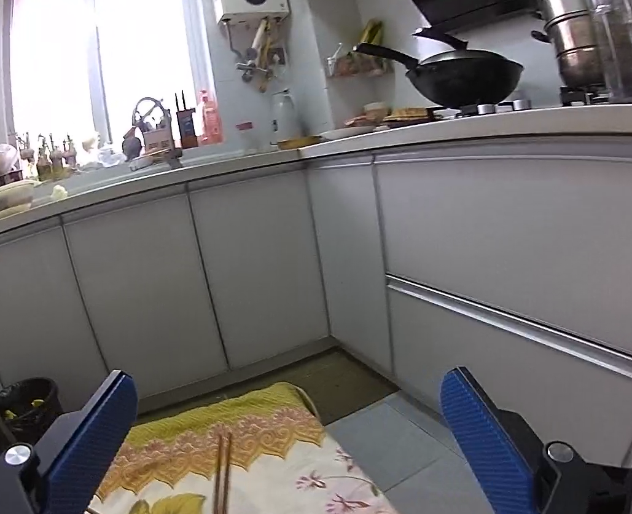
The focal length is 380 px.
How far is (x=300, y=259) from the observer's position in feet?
4.340

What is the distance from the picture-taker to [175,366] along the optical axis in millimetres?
1166

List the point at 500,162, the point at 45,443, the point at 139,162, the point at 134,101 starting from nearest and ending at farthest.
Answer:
the point at 45,443 → the point at 500,162 → the point at 139,162 → the point at 134,101

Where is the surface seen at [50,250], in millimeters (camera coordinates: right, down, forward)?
(-784, -25, 921)

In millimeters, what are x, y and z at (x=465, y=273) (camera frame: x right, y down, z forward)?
(315, 34, 751)

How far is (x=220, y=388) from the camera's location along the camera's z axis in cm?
126.2

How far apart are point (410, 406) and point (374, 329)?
264 mm

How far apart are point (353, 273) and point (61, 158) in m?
1.349

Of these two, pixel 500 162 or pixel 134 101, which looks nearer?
pixel 500 162

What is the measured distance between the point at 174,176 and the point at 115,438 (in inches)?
42.80

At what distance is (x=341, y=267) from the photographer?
4.021ft

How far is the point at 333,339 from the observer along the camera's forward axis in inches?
57.75

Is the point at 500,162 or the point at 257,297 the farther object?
the point at 257,297

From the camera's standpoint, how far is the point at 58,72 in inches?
53.75

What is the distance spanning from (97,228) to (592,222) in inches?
46.88

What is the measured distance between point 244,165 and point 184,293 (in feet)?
1.475

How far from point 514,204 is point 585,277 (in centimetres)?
18.0

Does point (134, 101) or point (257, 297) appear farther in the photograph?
point (134, 101)

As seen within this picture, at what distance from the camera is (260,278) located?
4.142 feet

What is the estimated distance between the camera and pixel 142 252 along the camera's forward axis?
41.87 inches

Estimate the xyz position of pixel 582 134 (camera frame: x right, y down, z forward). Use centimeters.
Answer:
(39.9, -18.2, 43.9)

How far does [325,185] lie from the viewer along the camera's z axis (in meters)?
1.185

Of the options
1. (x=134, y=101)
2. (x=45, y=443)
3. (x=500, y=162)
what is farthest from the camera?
(x=134, y=101)
